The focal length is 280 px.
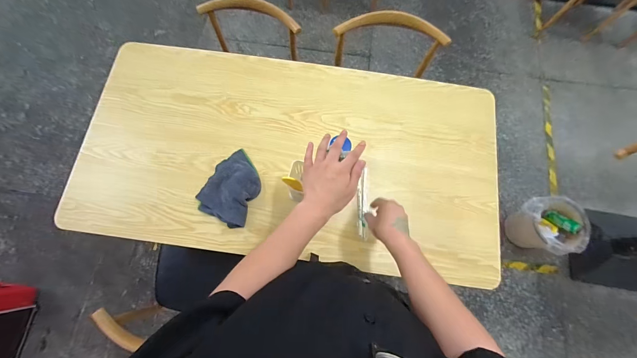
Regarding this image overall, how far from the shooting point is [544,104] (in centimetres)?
159.6

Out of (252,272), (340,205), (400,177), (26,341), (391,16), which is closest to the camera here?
(252,272)

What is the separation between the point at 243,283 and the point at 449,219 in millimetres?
591

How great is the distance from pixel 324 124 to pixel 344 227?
0.30 metres

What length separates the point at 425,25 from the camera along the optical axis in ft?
3.06

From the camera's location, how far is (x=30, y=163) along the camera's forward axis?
57.97 inches

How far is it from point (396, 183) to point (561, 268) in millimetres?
1231

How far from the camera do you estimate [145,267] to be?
1360 mm

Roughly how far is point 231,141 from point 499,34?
178.7cm

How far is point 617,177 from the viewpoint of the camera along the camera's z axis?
1.50 meters

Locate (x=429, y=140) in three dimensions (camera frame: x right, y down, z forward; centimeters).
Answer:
(31.8, -11.0, 80.9)

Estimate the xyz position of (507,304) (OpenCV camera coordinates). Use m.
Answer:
(0.907, 0.603, 1.349)

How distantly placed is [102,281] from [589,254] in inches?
92.20

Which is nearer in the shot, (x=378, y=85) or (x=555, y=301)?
(x=378, y=85)

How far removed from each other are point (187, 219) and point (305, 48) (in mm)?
1310

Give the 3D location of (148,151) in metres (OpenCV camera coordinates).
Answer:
(-0.468, -0.077, 0.774)

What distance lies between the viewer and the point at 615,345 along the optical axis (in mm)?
1276

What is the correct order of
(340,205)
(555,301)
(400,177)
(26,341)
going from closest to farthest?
(340,205), (400,177), (26,341), (555,301)

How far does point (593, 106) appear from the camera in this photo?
5.437ft

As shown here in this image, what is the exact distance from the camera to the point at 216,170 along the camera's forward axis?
0.77 meters

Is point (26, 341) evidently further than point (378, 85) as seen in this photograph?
Yes

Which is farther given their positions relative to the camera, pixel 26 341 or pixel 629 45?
pixel 629 45

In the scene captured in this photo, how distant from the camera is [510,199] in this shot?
1498mm
